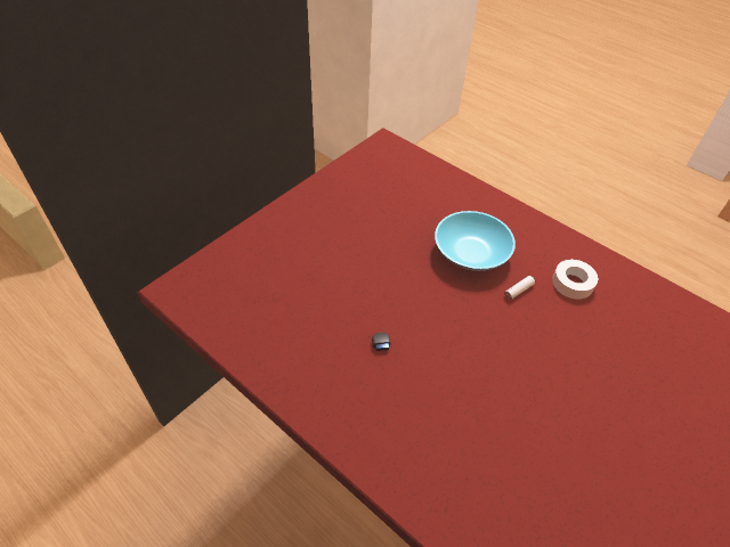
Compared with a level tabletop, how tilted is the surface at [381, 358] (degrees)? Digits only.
0
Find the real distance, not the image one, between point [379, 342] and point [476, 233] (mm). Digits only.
259
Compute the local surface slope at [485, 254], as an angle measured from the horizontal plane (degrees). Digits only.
1
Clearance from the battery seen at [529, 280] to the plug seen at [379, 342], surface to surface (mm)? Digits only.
183
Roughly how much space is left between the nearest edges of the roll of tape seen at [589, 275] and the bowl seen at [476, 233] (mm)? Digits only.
66
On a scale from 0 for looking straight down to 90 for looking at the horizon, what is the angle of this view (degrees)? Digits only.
41
